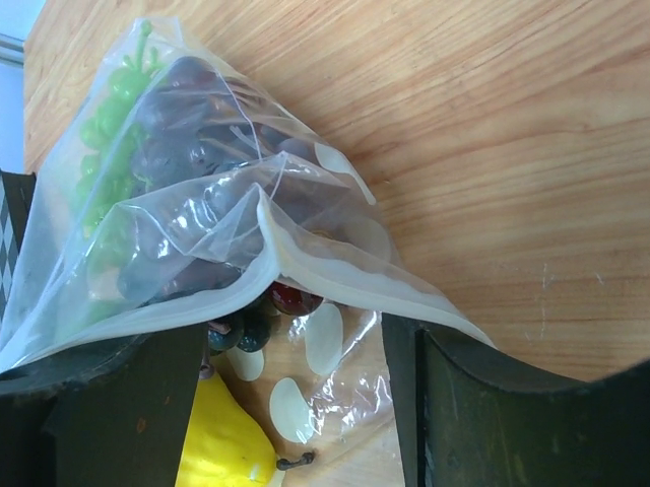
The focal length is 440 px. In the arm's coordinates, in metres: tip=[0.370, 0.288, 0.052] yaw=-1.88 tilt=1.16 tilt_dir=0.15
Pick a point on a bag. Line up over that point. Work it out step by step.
Bag: at (203, 208)
Spot straight below the gripper: (360, 290)
Gap right in the picture ≈ -0.001 m
Gap up in the picture ≈ 0.026 m
Picture right, in the arm's axes = (cos(yaw), sin(yaw)) = (cos(-1.88), sin(-1.88)) = (-0.304, -0.953)
Picture up, in the arm's axes = (-sin(yaw), cos(yaw)) = (0.953, -0.304)
Move = gap right * picture right + gap up * picture up = -0.001 * (-0.304, -0.953) + 0.026 * (0.953, -0.304) = (0.025, -0.007) m
Target = tip + move = (0.370, 0.288) + (0.025, -0.007) = (0.395, 0.281) m
Distance to move = sqrt(0.025^2 + (-0.007)^2) = 0.026 m
Lined up before the move (within 0.02 m)? 0.026 >= 0.02, so no
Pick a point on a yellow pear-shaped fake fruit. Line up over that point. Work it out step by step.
Yellow pear-shaped fake fruit: at (228, 456)
Spot straight below the gripper: (360, 290)
Gap right in the picture ≈ -0.058 m
Gap up in the picture ≈ -0.073 m
Picture right, in the arm's axes = (cos(yaw), sin(yaw)) = (cos(-1.88), sin(-1.88)) = (-0.304, -0.953)
Picture up, in the arm's axes = (-sin(yaw), cos(yaw)) = (0.953, -0.304)
Move = gap right * picture right + gap up * picture up = -0.058 * (-0.304, -0.953) + (-0.073) * (0.953, -0.304) = (-0.052, 0.077) m
Target = tip + move = (0.370, 0.288) + (-0.052, 0.077) = (0.318, 0.365) m
Distance to move = sqrt((-0.052)^2 + 0.077^2) = 0.093 m
Lined up before the move (within 0.02 m)? 0.093 >= 0.02, so no
